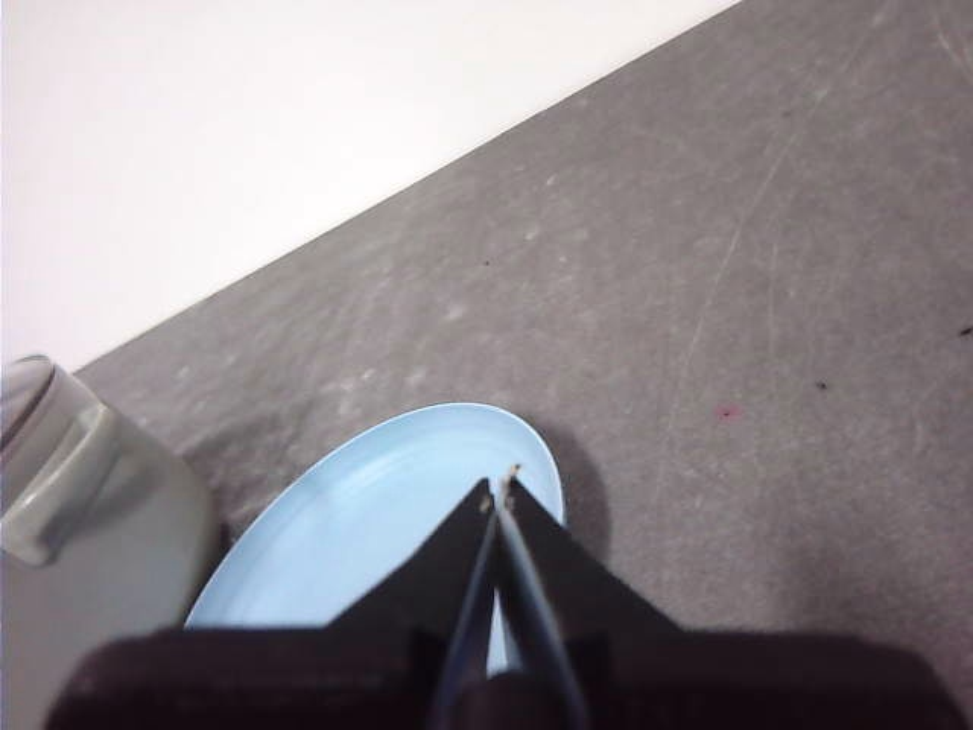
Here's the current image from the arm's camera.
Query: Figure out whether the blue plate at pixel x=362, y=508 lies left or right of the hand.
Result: Left.
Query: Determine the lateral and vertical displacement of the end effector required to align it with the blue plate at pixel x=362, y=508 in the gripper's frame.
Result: Left 71 millimeters, then down 129 millimeters.
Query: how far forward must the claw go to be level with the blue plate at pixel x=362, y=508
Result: 193 millimeters.
